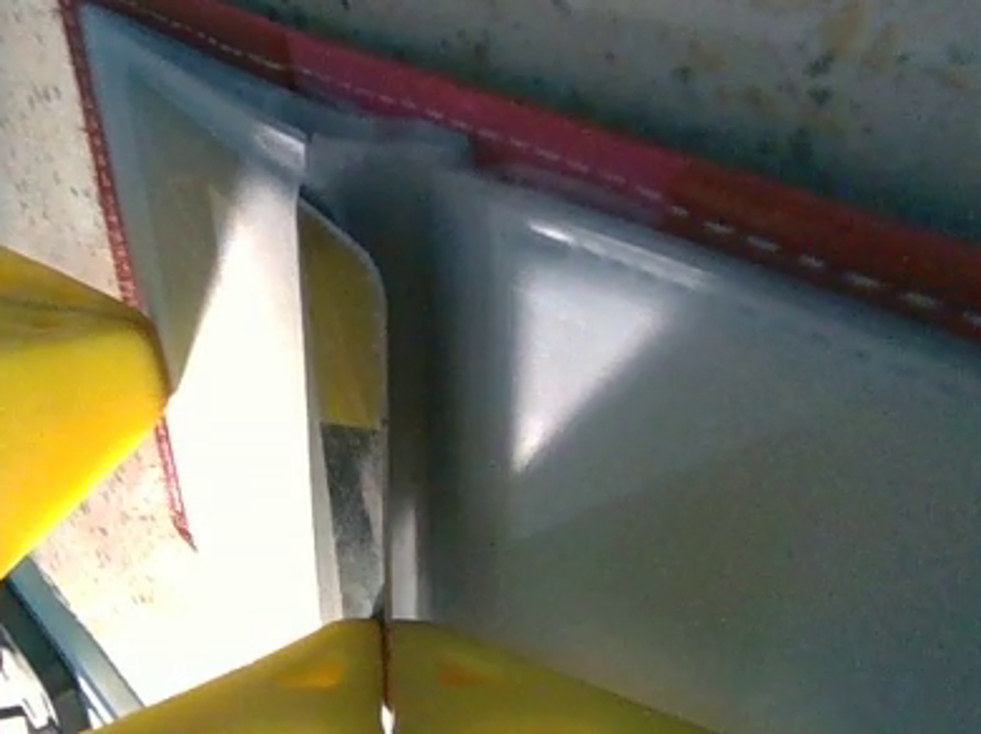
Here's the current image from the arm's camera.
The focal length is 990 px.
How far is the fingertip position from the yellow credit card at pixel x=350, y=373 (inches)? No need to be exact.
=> 1 in
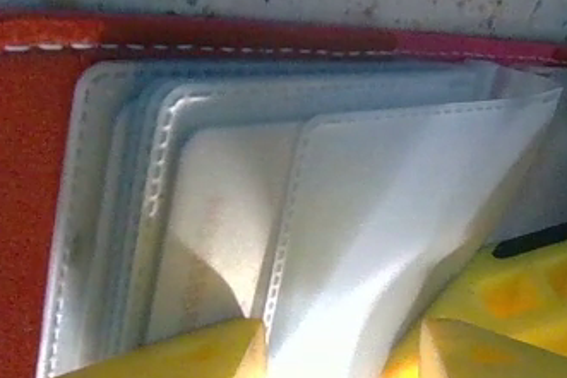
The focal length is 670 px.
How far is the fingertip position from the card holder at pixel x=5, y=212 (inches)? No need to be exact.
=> 2 in
